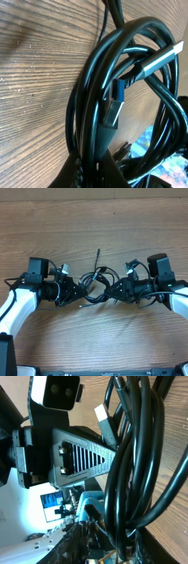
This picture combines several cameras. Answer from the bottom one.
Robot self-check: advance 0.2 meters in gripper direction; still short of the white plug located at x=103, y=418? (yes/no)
No
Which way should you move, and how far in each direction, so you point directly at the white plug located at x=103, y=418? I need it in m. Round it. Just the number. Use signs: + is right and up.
-0.01, 0.05
